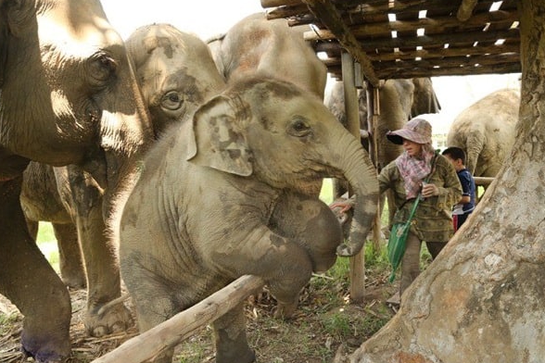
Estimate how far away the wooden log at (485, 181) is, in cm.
566.8
